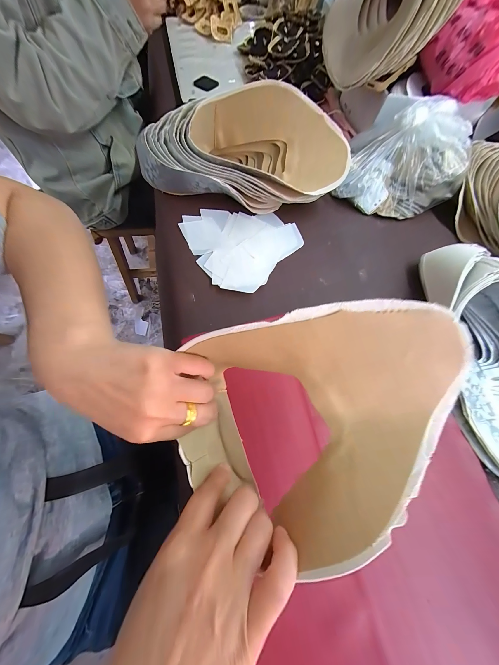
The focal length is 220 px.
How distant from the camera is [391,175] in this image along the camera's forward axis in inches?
14.75

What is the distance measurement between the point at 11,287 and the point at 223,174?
1.28 metres

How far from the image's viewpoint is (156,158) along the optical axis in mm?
323

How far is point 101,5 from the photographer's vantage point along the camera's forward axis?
381mm

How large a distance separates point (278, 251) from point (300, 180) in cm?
12.8

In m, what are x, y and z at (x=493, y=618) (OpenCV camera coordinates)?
(0.215, 0.253, 0.193)

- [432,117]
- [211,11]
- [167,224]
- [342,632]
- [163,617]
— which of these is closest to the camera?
[163,617]

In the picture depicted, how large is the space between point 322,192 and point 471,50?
0.33 meters

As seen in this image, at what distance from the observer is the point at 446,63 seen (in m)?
0.37

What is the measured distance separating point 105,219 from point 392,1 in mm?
694

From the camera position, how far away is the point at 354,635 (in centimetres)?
18.0

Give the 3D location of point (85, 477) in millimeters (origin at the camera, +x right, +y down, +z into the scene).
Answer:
(-199, 176, 266)

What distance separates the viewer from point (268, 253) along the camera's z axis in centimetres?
35.1

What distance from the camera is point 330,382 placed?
0.509 ft

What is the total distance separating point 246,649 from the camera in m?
0.11

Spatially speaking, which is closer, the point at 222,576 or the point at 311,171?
the point at 222,576

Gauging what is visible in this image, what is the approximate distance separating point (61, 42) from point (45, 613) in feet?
2.70

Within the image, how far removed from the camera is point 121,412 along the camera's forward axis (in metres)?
0.15

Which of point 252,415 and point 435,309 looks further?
point 252,415

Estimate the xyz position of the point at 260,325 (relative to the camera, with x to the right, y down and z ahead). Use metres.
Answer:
(0.006, -0.004, 0.129)

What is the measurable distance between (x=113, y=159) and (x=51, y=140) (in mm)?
108

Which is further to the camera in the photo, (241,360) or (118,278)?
(118,278)

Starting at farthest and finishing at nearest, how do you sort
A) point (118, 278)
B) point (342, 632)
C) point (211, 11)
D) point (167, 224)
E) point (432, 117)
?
1. point (118, 278)
2. point (211, 11)
3. point (167, 224)
4. point (432, 117)
5. point (342, 632)
